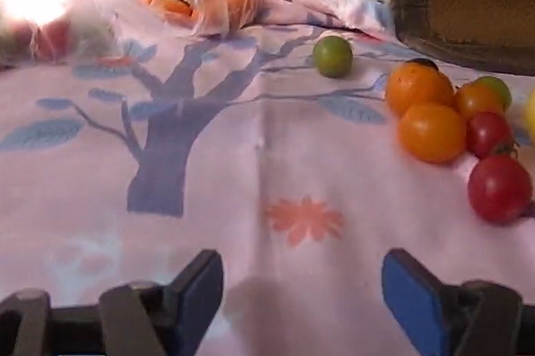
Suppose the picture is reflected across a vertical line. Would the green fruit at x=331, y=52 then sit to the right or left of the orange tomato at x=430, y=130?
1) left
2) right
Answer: 2) right
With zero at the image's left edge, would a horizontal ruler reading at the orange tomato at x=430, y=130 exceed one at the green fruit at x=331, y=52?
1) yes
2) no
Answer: 1) yes
